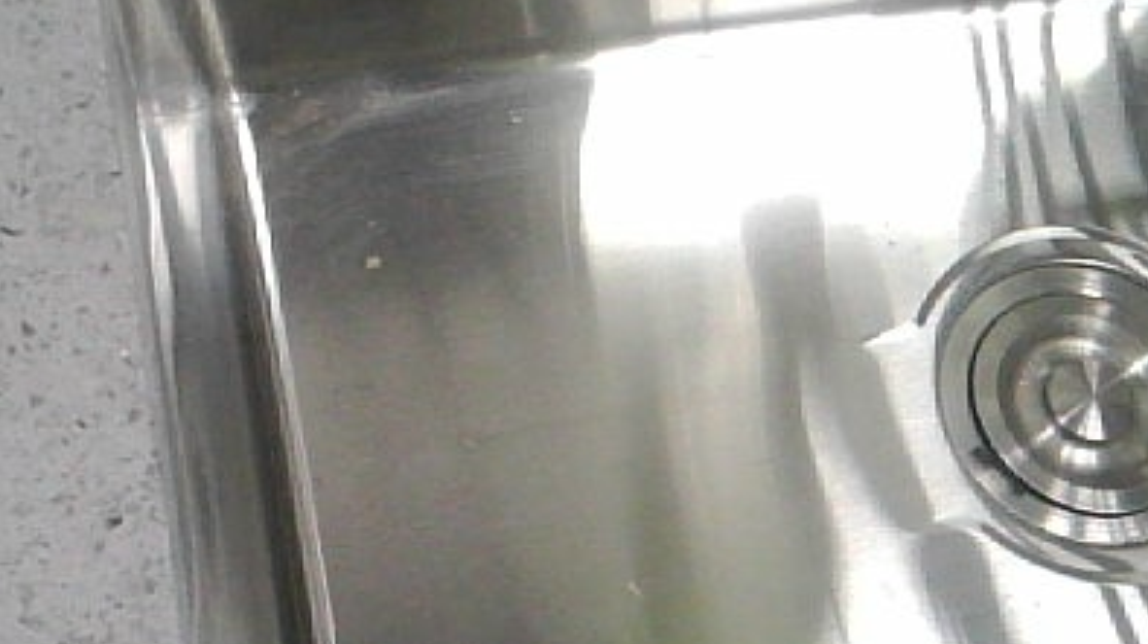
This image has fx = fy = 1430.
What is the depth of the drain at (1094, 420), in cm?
54.0
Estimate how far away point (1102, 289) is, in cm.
52.9
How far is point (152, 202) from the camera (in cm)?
28.6
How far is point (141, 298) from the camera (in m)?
0.28
